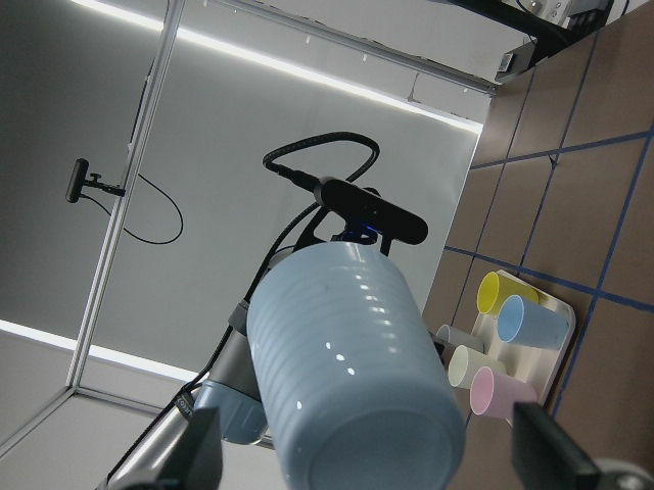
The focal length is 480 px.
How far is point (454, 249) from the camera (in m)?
1.32
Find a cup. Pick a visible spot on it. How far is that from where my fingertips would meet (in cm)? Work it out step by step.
Where the fingertips would meet: pixel (364, 416), depth ≈ 16.0 cm
Cup: pixel (525, 324), depth ≈ 70.1 cm
Forward = object depth − fingertip depth = 70.1 − 16.0 = 54.1 cm
Right of the fingertips ≈ 27.8 cm
Down from the fingertips ≈ 5.9 cm
Total distance = √(forward² + right² + down²) = √(54.1² + 27.8² + 5.9²) = 61.1 cm
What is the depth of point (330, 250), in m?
0.25
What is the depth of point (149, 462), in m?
0.53
